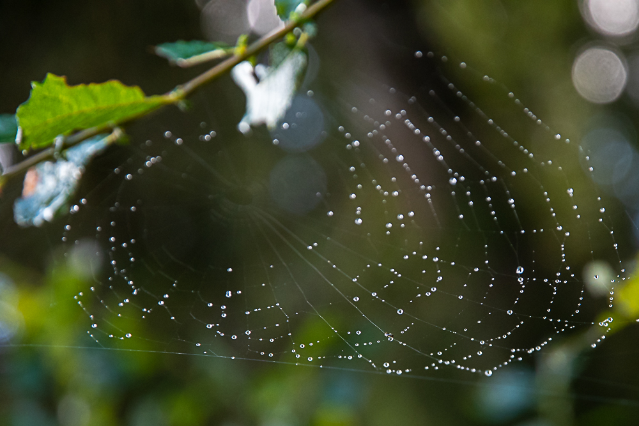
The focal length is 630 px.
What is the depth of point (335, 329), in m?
0.254
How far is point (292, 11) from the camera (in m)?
0.186
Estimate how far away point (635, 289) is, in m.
0.189
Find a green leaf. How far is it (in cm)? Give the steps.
Location: (78, 108)
Endpoints: (17, 118), (170, 96)
Apparent size = sqrt((170 - 17)^2 + (118 - 96)^2) = 155 px
Real size: about 4.2 cm
Distance = focal length * real size / apparent size = 630 * 4.2 / 155 = 17.1 cm
